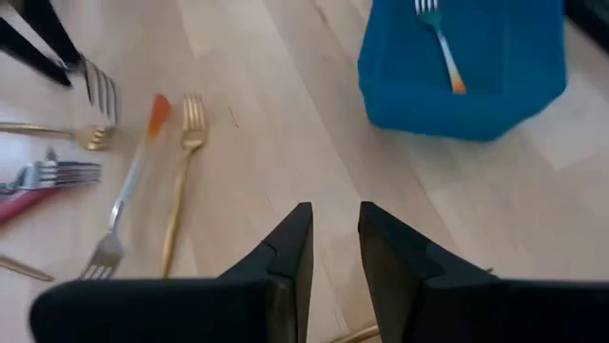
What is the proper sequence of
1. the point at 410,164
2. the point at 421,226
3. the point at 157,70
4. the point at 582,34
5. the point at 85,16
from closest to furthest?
the point at 421,226 < the point at 410,164 < the point at 582,34 < the point at 157,70 < the point at 85,16

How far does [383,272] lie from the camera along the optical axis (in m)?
0.081

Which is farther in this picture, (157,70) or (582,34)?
(157,70)

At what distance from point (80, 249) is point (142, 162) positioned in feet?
0.295

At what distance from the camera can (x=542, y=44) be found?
239 mm

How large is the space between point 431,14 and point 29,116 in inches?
17.37

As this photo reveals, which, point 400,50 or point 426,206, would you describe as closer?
point 426,206

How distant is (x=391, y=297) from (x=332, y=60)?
0.877 feet

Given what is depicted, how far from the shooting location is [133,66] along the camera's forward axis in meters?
0.346

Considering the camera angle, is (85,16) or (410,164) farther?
(85,16)

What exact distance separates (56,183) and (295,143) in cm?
22.3

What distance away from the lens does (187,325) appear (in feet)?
0.118

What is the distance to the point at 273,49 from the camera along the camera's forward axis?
0.322 m

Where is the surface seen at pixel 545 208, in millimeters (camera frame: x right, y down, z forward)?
(175, 28, 221)

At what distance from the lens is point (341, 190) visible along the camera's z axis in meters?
0.250

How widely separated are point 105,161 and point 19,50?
0.126m

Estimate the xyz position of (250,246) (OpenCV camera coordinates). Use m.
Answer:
(-0.041, 0.060, 0.243)

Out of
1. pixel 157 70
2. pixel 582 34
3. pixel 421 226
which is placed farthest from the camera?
pixel 157 70

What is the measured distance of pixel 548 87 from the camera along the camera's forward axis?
0.725 ft

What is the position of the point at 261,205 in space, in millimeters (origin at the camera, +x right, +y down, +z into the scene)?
(-35, 29, 255)

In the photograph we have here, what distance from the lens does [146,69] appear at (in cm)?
34.0

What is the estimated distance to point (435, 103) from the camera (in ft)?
0.681

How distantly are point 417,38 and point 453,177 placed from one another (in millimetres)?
143
